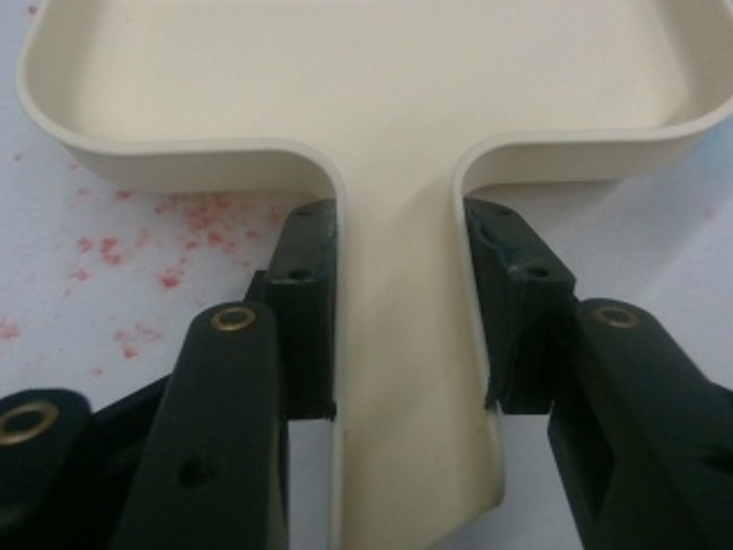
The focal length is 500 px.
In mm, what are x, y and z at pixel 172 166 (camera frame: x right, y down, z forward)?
(-41, -23, 105)

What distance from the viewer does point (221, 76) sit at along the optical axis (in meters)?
0.138

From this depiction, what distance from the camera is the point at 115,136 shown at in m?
0.128

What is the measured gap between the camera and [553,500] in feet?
0.384

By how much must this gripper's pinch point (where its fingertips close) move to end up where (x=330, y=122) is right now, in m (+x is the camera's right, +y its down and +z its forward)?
(-0.015, -0.035, 0.022)

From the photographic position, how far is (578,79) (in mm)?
134

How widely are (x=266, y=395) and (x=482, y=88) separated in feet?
0.360

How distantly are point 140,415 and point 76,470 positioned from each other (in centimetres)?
1.2

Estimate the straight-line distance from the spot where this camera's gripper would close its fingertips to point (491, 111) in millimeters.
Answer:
51

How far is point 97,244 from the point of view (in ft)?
0.468

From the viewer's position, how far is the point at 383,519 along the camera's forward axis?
9.2 cm

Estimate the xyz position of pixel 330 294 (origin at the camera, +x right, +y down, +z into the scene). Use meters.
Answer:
(-0.005, 0.003, 0.078)

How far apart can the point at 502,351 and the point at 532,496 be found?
2.27 inches

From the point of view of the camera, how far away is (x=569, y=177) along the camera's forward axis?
0.118 meters

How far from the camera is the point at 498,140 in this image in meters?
0.101

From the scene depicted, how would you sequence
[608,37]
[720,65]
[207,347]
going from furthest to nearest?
[608,37] > [720,65] > [207,347]

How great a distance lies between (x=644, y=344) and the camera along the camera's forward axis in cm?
6.4

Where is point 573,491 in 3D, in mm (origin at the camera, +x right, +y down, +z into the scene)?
(29, 31, 69)

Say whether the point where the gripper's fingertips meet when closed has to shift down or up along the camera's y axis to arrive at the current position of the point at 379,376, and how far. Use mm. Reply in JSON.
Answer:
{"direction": "down", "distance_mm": 25}

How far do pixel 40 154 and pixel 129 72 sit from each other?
0.134ft

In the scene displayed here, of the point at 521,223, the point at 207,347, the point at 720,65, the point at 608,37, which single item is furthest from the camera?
the point at 608,37

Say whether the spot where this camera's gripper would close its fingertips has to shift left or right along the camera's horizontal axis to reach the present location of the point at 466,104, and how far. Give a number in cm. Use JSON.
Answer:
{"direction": "right", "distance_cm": 2.0}

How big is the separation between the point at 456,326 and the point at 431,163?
4.3cm

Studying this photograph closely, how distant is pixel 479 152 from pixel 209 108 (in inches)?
2.93

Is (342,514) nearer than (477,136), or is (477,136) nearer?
(342,514)

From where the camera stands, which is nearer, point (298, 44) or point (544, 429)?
point (544, 429)

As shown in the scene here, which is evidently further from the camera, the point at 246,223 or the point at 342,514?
the point at 246,223
